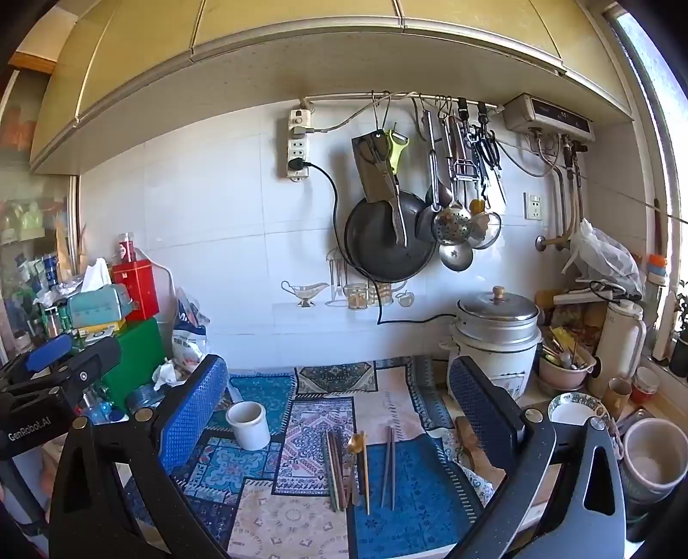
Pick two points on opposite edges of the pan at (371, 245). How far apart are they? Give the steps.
Real size ≈ 20.4 cm
Opposite edges: (380, 201), (398, 281)
Apparent size = √((398 - 380)² + (281 - 201)²) = 82 px
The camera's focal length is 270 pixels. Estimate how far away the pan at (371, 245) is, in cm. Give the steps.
Depth = focal length · real size / apparent size = 270 · 20.4 / 82 = 67.2 cm
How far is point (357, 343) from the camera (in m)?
0.76
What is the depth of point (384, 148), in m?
0.56
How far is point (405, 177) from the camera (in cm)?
64.5
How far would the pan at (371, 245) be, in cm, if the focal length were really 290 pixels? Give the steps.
Depth = focal length · real size / apparent size = 290 · 20.4 / 82 = 72.1 cm
